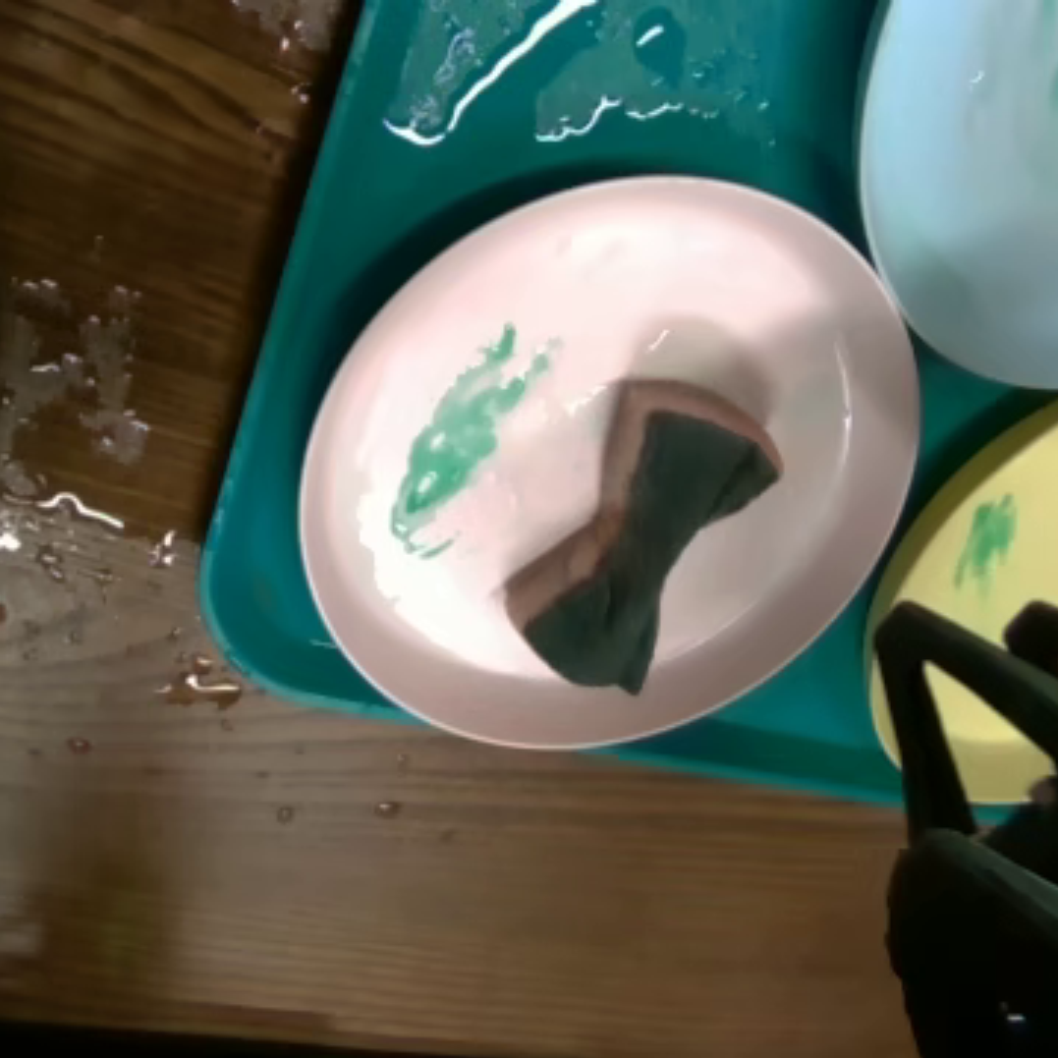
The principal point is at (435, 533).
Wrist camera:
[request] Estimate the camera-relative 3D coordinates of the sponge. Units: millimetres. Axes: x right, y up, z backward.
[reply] (72, 19, -270)
